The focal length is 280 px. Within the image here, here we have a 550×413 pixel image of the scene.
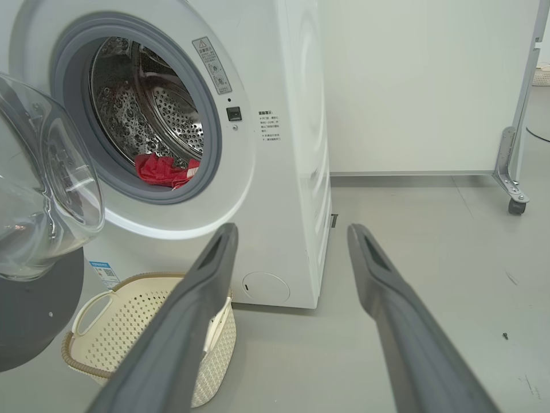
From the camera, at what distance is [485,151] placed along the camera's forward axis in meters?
0.873

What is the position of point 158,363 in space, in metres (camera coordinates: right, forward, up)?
(-0.026, 0.058, -0.034)

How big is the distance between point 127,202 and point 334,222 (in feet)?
2.090

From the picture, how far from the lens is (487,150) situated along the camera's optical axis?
2.854 ft

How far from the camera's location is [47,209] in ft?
1.114

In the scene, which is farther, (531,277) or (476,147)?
(476,147)

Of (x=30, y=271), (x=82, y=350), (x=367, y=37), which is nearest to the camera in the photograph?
(x=30, y=271)

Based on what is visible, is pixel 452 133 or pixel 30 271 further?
pixel 452 133

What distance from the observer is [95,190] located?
42.7cm

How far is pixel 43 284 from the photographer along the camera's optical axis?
0.367m

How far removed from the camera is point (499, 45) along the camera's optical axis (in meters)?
0.741

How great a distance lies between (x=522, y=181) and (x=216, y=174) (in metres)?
1.117

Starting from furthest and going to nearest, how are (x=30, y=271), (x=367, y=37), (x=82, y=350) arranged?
1. (x=367, y=37)
2. (x=82, y=350)
3. (x=30, y=271)

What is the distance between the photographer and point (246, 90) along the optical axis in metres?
0.416

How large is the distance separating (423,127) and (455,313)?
59.0cm

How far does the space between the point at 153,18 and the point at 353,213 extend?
0.799 m

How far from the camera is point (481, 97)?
80.8cm

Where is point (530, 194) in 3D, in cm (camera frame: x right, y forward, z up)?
(86.8, 90.5, 4.4)

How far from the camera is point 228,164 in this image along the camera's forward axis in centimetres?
49.9

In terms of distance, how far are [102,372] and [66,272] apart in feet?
0.564

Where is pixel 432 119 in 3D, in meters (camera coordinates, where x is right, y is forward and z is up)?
(0.494, 0.878, 0.275)

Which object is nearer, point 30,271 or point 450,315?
point 30,271

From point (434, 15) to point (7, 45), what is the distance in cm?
93.6
